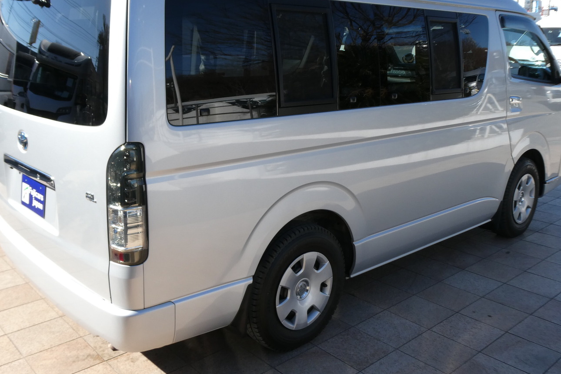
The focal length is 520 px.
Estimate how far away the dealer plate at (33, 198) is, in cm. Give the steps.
Endpoints: (22, 174), (44, 217)
Real size ≈ 23.9 cm
Size in the image = √((44 − 22)² + (217 − 174)²) = 48 px
Distance from the camera = focal length × real size / size in the image = 520 × 23.9 / 48 = 258.9 cm
